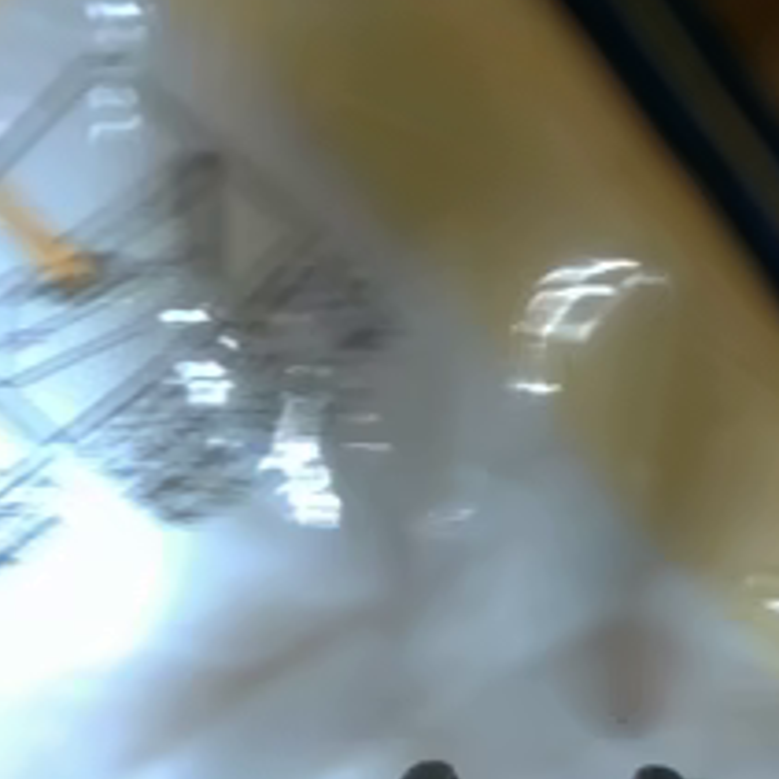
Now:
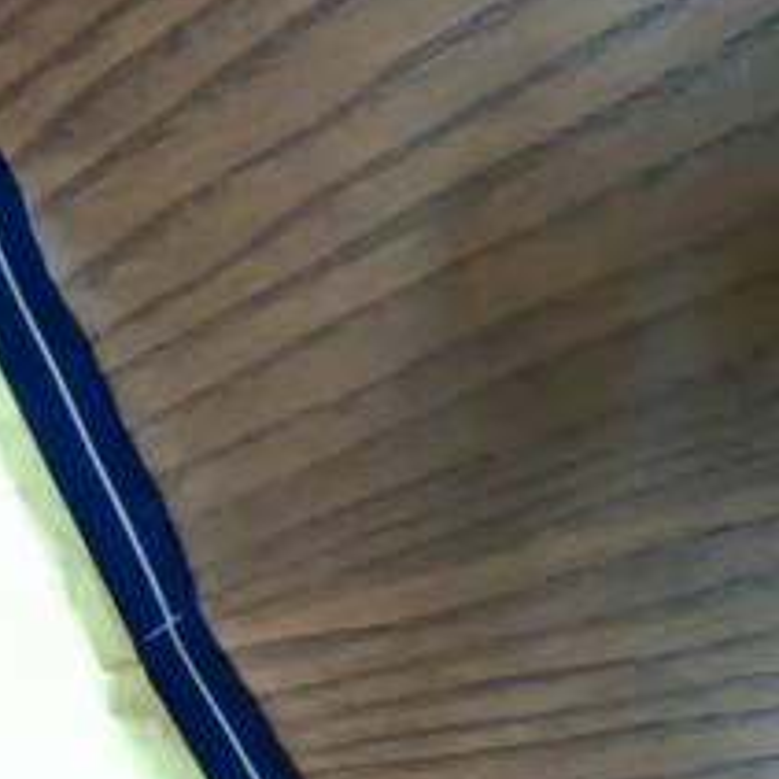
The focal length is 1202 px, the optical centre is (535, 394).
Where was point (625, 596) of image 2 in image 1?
out of view
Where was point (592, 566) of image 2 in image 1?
out of view
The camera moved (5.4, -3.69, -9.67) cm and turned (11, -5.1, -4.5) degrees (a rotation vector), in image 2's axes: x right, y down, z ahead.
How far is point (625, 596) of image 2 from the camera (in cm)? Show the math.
Match in image 1: out of view, so can't triangulate
Depth by eye ≈ 17.8 cm
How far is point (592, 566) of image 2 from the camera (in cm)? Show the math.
Match in image 1: out of view, so can't triangulate
Depth by eye ≈ 17.8 cm
